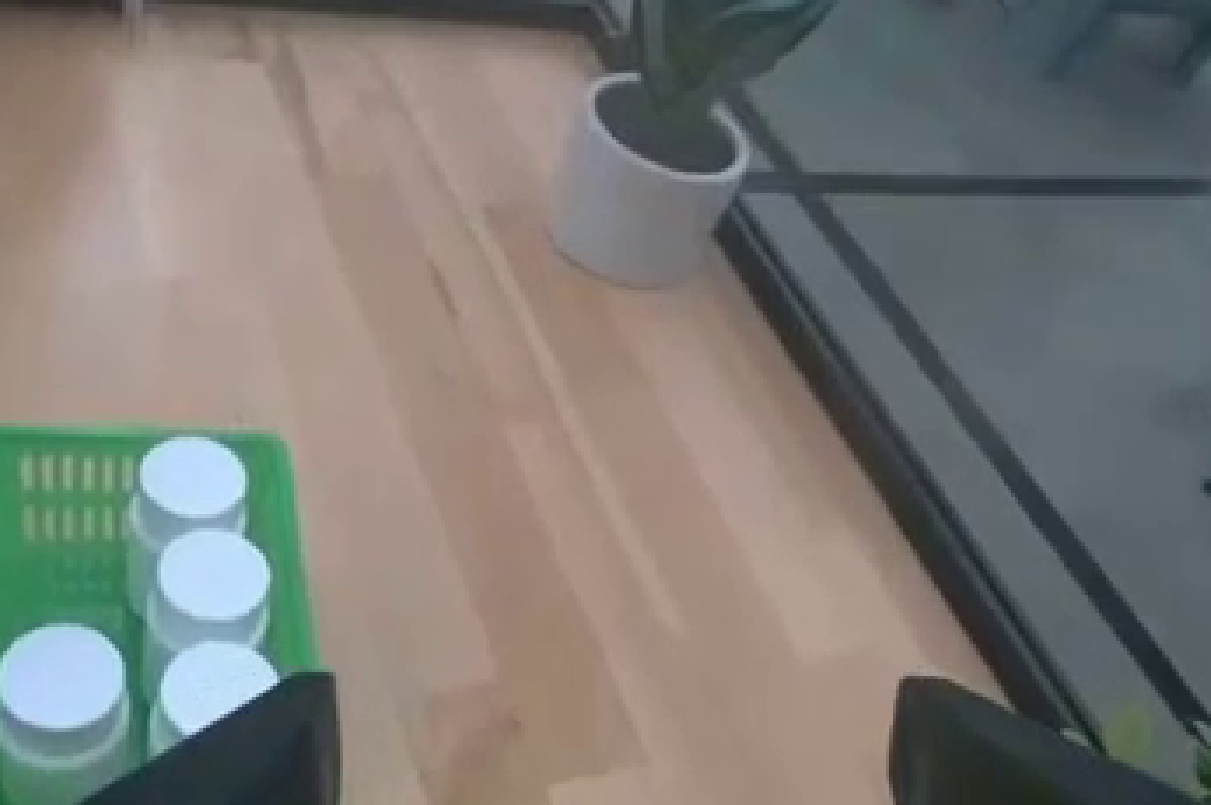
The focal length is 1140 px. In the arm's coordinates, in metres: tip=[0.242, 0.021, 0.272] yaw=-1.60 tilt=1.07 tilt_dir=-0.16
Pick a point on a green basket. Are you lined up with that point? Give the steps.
Green basket: pixel (47, 477)
Where the gripper would land if it went straight down: below the image
Gap right in the image ≈ -0.125 m
Gap up in the image ≈ 0.235 m
Image right, in the arm's axes = (cos(yaw), sin(yaw)) = (cos(-1.60), sin(-1.60)) = (-0.029, -1.000)
Image up, in the arm's axes = (-sin(yaw), cos(yaw)) = (1.000, -0.029)
Move = gap right * image right + gap up * image up = -0.125 * (-0.029, -1.000) + 0.235 * (1.000, -0.029) = (0.239, 0.118) m
Goal = tip + move = (0.242, 0.021) + (0.239, 0.118) = (0.481, 0.139) m
Length of the move = sqrt(0.239^2 + 0.118^2) = 0.267 m
Lined up (within 0.02 m)? 0.267 >= 0.02, so no
